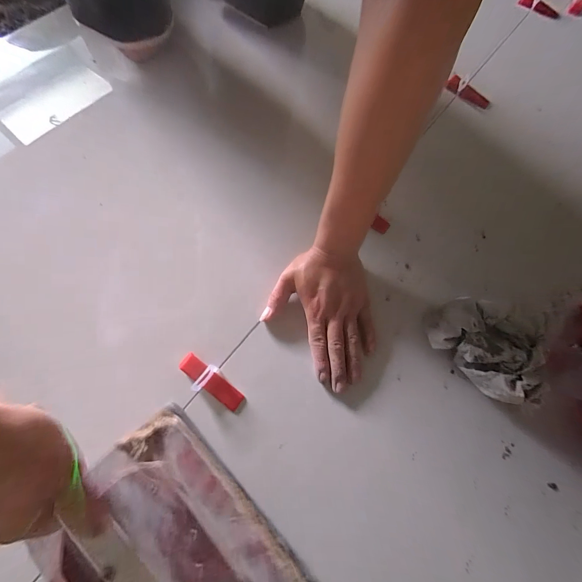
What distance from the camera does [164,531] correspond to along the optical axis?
25.1 cm

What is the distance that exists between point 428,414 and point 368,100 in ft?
1.064

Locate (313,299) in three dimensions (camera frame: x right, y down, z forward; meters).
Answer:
(0.026, 0.011, 0.355)

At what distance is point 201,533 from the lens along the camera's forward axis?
25.3 centimetres

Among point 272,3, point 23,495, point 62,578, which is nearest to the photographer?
point 23,495

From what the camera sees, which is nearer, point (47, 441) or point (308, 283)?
point (47, 441)

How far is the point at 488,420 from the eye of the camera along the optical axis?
33.7 centimetres

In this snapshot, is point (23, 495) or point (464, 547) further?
point (464, 547)

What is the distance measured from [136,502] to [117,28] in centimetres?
68.8

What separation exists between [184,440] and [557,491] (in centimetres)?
40.2

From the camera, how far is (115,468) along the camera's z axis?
0.280 meters

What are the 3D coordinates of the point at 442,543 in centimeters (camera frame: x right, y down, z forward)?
(15.6, 26.0, 30.4)

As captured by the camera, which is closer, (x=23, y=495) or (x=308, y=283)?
(x=23, y=495)

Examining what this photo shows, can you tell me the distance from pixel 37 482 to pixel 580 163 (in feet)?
3.464

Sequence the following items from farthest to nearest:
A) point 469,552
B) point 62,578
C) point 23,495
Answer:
point 469,552
point 62,578
point 23,495

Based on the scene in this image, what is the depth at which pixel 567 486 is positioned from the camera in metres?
0.322

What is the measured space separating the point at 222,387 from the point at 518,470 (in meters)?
0.343

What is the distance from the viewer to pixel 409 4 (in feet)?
0.595

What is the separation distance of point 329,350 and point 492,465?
8.50 inches

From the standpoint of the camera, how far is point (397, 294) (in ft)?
1.281

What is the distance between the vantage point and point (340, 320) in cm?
35.5

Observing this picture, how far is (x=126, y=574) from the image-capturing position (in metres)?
0.226

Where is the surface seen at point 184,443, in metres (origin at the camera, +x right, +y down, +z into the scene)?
(-0.105, 0.151, 0.291)
